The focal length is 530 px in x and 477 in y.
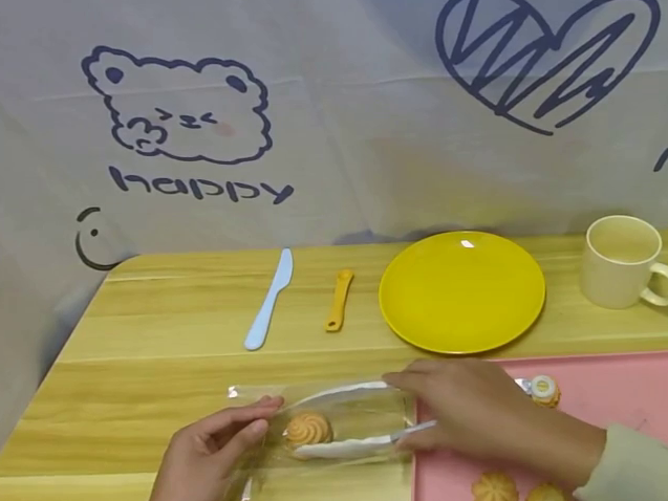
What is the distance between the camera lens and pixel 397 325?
23.98 inches

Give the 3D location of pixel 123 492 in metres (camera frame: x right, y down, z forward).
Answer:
(-0.191, 0.253, 0.568)

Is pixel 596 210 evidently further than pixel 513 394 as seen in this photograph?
Yes

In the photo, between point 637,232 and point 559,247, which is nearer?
point 637,232

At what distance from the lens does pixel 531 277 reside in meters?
0.590

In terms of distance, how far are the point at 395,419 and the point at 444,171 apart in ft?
1.000

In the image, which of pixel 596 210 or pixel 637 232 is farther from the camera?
pixel 596 210

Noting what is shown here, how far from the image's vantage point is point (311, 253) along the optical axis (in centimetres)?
77.5

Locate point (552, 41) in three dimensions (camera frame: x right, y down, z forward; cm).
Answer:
(18.2, -19.7, 41.2)

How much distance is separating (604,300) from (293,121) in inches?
16.35

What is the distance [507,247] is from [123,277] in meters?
0.522

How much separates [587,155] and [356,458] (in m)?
0.416

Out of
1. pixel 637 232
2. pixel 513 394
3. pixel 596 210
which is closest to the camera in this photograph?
pixel 513 394

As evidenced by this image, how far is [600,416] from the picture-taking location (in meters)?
0.488

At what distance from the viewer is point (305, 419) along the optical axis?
554 mm

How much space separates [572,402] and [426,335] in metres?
0.177

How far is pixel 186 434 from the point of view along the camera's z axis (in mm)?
527

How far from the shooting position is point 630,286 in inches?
21.44

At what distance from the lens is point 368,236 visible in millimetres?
730

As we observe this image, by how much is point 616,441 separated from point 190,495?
35.5 cm

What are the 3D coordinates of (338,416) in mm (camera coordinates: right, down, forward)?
(8, 190, 564)

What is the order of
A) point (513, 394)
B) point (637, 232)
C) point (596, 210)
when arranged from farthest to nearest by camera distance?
point (596, 210)
point (637, 232)
point (513, 394)

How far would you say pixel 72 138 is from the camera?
65.2cm
